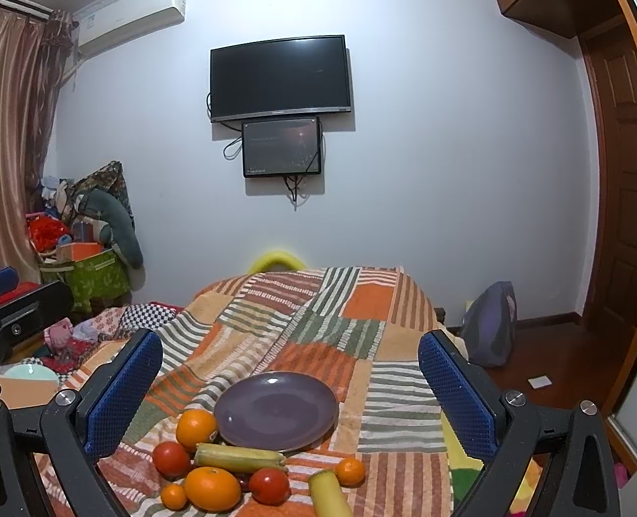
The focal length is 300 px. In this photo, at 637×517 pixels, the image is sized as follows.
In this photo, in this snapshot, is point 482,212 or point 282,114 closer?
point 282,114

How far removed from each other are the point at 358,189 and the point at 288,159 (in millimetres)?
386

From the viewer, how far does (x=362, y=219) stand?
1556 mm

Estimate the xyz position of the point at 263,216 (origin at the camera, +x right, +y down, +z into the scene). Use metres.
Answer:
(-0.286, -0.222, 1.579)

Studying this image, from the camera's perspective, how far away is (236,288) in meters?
0.82

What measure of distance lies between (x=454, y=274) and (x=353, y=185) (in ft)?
2.46

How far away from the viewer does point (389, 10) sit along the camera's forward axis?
124.8 centimetres

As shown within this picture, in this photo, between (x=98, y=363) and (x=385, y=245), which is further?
(x=385, y=245)

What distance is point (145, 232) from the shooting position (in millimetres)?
1629

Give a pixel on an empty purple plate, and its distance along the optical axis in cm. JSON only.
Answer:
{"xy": [275, 412], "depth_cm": 43.7}

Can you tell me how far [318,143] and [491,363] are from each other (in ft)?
4.63

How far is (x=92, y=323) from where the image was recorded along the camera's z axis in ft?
3.31

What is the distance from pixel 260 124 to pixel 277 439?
54.49 inches

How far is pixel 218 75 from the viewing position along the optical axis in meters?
1.33

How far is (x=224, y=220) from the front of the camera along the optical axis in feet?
5.22

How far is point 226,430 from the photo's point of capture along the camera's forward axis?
38.1cm

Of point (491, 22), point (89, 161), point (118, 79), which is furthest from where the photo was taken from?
point (89, 161)

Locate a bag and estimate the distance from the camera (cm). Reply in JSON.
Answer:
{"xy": [490, 322], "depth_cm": 136.8}

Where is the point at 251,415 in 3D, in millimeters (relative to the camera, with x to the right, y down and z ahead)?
(-100, 249, 427)
